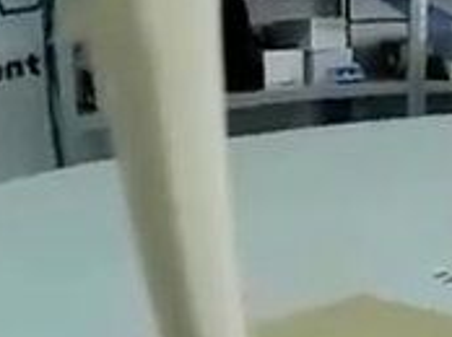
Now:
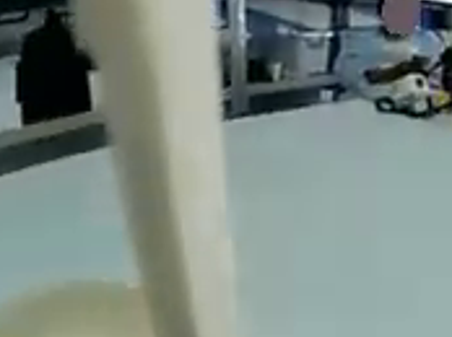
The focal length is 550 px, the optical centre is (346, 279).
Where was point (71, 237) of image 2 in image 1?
[299, 227]
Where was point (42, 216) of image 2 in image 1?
[253, 197]
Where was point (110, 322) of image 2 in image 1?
out of view
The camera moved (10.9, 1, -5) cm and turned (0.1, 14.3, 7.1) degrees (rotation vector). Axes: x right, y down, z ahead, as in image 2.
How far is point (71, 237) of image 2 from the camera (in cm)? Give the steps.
In image 1: (299, 227)
Lens distortion: too large to triangulate
Depth by eye ~ 47.8 cm
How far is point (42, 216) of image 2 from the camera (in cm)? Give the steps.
In image 1: (253, 197)
Lens distortion: too large to triangulate
Depth by eye ~ 54.6 cm
